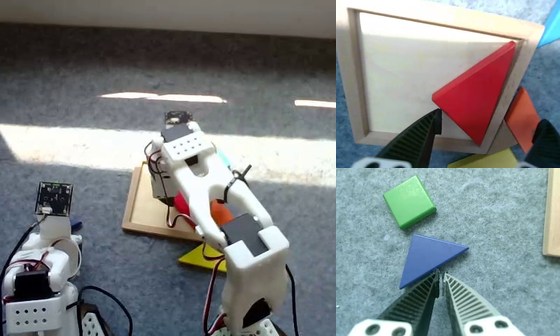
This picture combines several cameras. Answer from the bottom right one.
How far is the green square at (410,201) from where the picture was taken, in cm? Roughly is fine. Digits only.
13
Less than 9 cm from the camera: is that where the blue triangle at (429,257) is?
no
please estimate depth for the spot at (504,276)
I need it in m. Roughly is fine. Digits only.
0.13
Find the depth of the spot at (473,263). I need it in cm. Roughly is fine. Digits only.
13
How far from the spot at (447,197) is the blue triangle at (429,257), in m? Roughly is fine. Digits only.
0.06
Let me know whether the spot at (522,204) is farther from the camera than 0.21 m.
no
